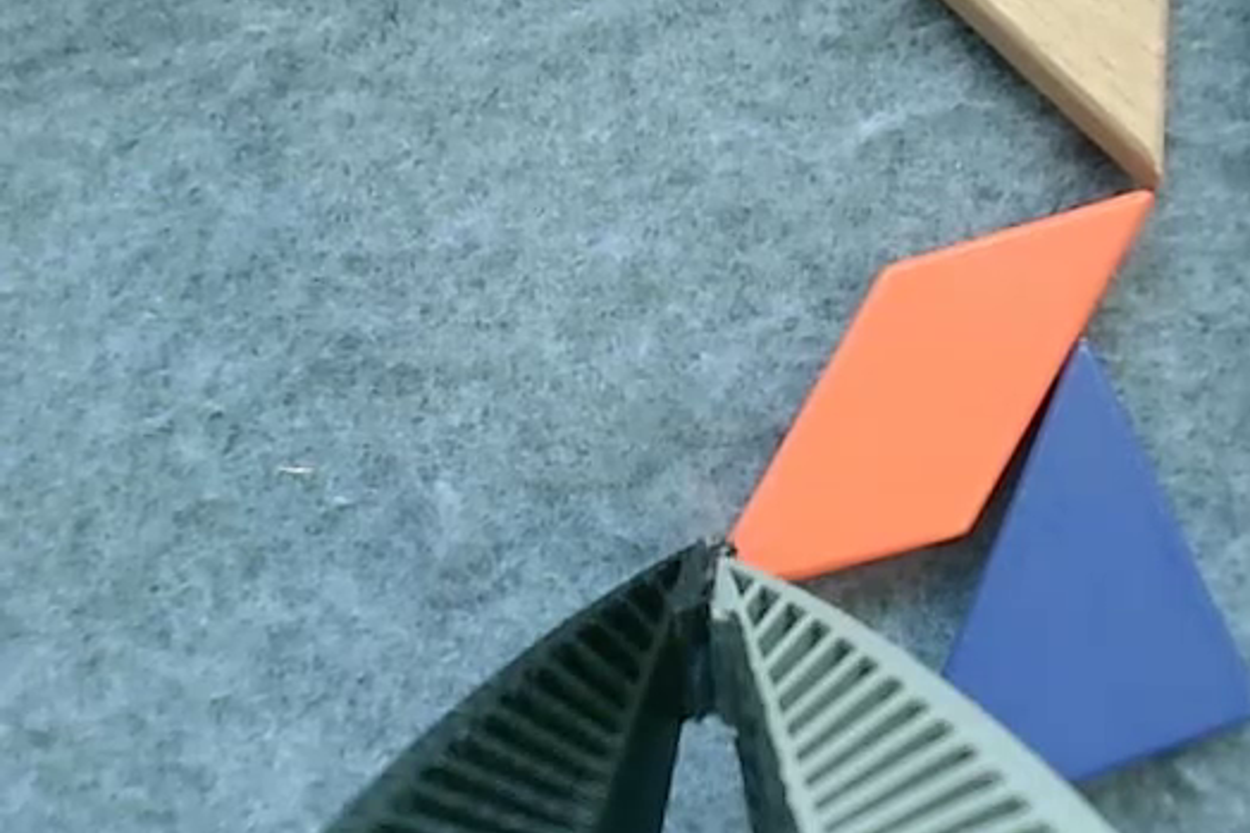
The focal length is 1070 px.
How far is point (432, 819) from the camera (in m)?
0.086
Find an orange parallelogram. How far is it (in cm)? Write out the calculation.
Pixel: (941, 390)
Edge pixels: (850, 322), (1029, 423)
Size in pixels = √((1029 − 850)² + (423 − 322)²) = 206 px
True size ≈ 2.5 cm
Distance = focal length × true size / size in pixels = 1070 × 2.5 / 206 = 13.0 cm
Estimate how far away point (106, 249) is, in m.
0.172
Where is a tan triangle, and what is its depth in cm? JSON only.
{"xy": [1077, 10], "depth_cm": 13.6}
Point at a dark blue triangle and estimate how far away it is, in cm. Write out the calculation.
Pixel: (1086, 597)
Edge pixels: (960, 630), (1180, 525)
Size in pixels = √((1180 − 960)² + (630 − 525)²) = 244 px
True size ≈ 2.8 cm
Distance = focal length × true size / size in pixels = 1070 × 2.8 / 244 = 12.3 cm
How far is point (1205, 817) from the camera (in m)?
0.127
